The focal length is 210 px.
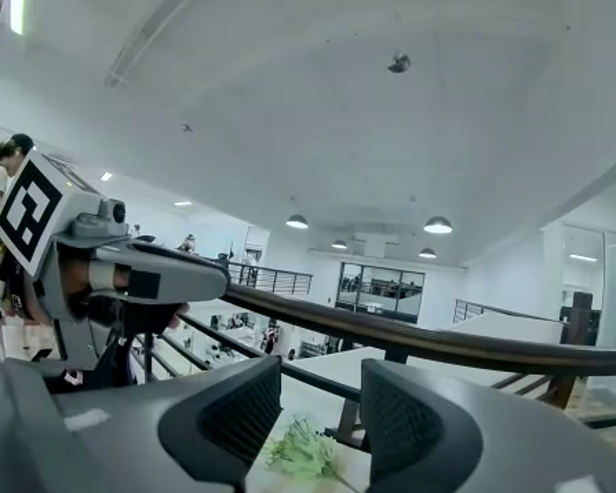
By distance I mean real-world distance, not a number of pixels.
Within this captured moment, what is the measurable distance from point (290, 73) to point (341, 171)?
2.01 meters

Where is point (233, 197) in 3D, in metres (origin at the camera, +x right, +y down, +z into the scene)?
(-1.934, -1.273, 5.258)

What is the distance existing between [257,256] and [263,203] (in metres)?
1.62

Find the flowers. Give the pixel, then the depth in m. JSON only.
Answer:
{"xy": [301, 449], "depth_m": 0.281}

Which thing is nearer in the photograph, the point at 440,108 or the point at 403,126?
the point at 440,108

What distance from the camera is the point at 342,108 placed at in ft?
8.46

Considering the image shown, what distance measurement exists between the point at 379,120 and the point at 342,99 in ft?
1.97

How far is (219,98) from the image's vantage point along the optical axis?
8.772ft

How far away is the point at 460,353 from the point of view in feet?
1.23

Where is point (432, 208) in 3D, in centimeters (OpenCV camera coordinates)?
(279.5, -89.6, 422.0)

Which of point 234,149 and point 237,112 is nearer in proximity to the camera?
point 237,112

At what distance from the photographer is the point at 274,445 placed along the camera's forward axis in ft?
0.93

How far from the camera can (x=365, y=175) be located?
12.461 feet

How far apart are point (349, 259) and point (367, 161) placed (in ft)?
11.59

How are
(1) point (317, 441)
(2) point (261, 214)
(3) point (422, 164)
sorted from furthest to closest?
(2) point (261, 214)
(3) point (422, 164)
(1) point (317, 441)

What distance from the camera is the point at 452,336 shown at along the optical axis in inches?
15.70

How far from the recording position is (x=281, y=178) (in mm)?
4465

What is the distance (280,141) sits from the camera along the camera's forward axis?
3417 mm
